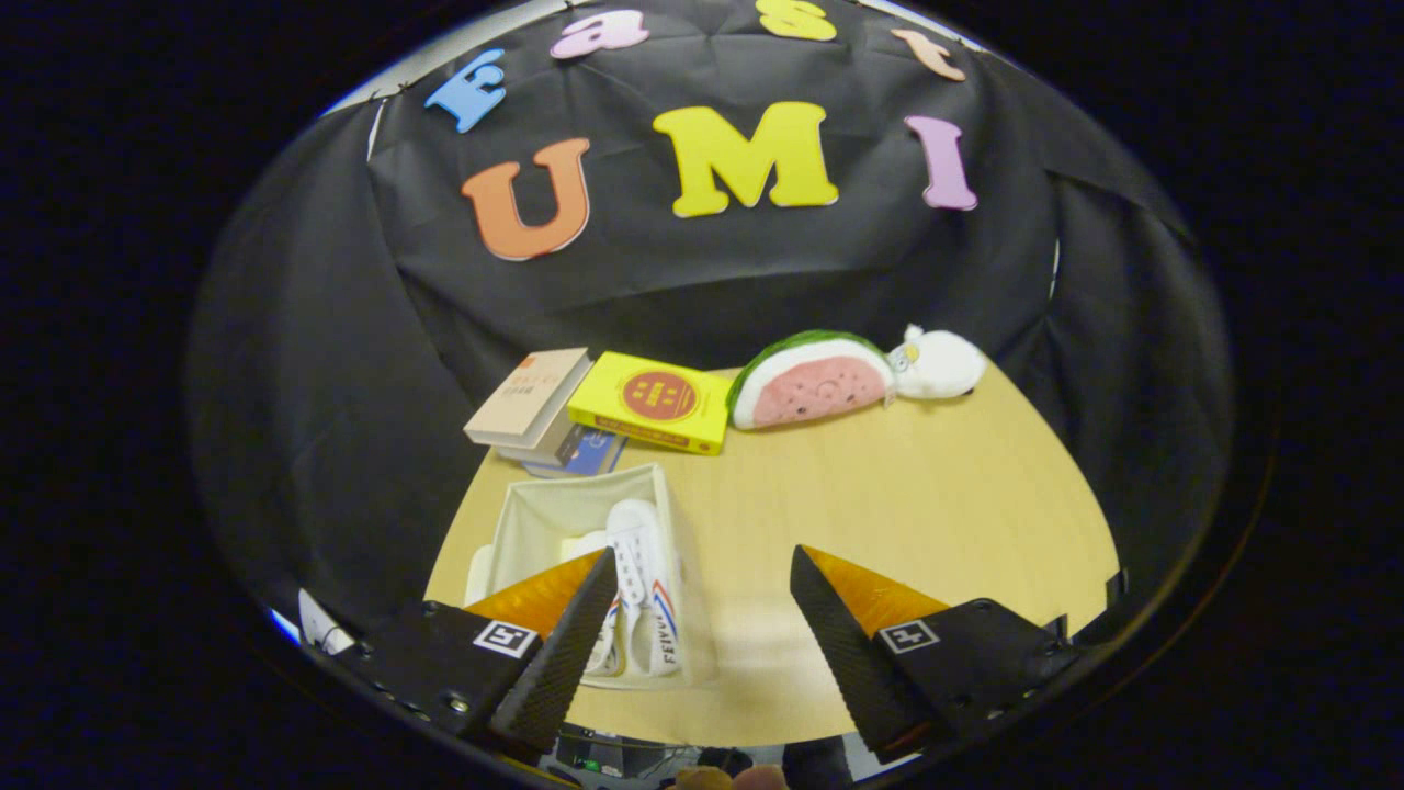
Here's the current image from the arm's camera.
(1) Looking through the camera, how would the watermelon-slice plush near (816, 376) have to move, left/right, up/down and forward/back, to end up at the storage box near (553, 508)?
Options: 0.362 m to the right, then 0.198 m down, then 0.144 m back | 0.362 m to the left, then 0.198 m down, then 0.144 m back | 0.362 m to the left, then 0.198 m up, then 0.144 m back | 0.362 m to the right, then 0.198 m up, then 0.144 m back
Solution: 0.362 m to the left, then 0.198 m down, then 0.144 m back
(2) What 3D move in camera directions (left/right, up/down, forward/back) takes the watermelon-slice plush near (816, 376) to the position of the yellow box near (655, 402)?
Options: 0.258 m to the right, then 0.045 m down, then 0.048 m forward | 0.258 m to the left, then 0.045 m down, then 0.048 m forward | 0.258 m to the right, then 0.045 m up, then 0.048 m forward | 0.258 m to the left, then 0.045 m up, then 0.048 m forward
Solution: 0.258 m to the left, then 0.045 m down, then 0.048 m forward
